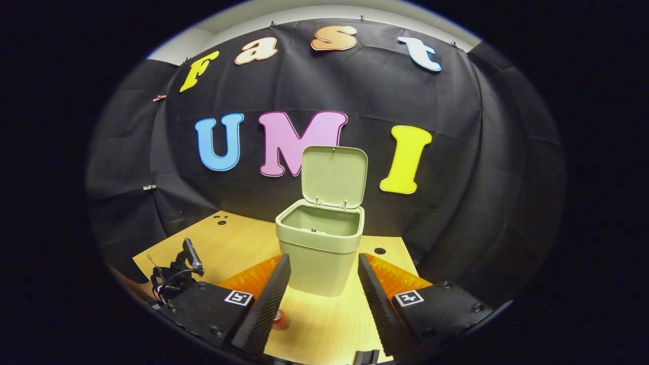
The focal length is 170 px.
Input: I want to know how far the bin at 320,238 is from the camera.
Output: 11.9 inches.
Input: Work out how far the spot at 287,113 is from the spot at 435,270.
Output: Just about 42.0 inches.
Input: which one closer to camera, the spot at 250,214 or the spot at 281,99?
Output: The nearer one is the spot at 281,99.
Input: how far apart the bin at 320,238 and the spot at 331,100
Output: 20.0 inches
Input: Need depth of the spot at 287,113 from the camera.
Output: Around 21.3 inches.
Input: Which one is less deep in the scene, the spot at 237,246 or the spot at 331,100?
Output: The spot at 331,100 sits closer.
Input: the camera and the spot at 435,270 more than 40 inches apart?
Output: no
